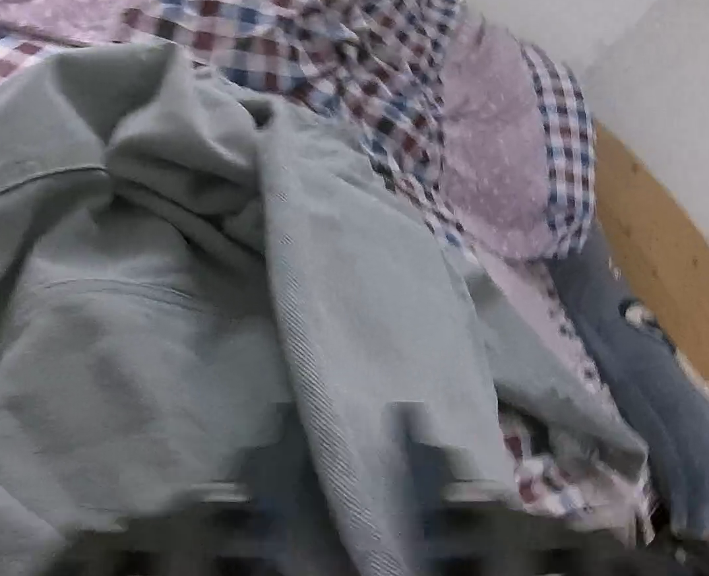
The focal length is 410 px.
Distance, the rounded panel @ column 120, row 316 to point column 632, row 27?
178.7 centimetres.

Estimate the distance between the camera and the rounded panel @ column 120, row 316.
13.6 centimetres.

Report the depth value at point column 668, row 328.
81.4 centimetres.

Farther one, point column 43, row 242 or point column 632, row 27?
Point column 632, row 27.

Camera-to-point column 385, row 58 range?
57.9 centimetres.

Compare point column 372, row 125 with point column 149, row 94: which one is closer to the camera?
Point column 149, row 94.

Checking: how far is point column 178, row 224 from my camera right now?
18.1 centimetres.

